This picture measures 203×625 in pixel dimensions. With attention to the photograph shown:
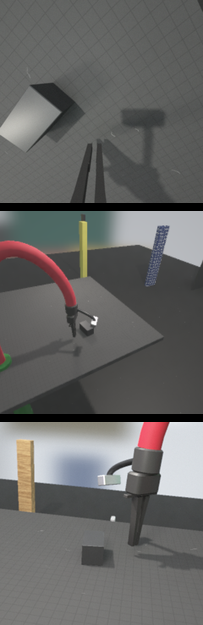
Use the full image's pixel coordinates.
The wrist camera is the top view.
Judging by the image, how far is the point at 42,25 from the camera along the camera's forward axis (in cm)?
11.7

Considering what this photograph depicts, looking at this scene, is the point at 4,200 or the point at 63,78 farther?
the point at 4,200

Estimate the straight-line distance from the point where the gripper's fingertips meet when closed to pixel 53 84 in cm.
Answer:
11.1

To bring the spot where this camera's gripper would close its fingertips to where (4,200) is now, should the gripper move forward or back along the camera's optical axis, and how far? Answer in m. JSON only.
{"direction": "forward", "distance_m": 0.084}

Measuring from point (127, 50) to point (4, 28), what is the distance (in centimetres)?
16.8

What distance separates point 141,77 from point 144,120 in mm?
69

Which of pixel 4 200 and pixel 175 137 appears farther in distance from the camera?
pixel 4 200

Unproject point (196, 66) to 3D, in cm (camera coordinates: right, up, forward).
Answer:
(12.9, 4.7, 12.1)

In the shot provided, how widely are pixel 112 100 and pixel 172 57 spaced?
0.325ft

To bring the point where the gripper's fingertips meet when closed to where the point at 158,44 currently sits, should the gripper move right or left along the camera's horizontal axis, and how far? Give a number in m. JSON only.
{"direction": "right", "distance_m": 0.084}

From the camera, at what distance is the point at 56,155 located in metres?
0.173

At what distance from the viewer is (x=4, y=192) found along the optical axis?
20.9 centimetres

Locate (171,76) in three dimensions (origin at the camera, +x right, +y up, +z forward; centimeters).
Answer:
(9.8, 3.5, 12.6)

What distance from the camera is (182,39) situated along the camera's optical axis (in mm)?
114

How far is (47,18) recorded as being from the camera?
115 millimetres

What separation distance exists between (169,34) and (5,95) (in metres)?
0.256

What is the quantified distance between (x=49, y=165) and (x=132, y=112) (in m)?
0.194

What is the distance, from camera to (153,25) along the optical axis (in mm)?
112

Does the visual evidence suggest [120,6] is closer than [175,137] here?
Yes

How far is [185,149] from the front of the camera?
6.12 inches

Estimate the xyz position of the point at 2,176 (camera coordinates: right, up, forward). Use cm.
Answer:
(-21.7, -16.5, 19.6)

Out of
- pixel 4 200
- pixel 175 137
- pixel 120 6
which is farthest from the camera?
pixel 4 200

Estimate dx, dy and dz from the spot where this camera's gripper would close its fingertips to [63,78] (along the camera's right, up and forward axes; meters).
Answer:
(-0.047, 0.102, 0.001)

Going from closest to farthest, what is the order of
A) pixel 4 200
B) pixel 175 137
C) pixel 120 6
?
pixel 120 6 → pixel 175 137 → pixel 4 200

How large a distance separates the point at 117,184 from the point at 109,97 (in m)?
0.187

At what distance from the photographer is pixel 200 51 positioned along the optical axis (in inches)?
4.57

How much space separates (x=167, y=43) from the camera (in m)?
0.116
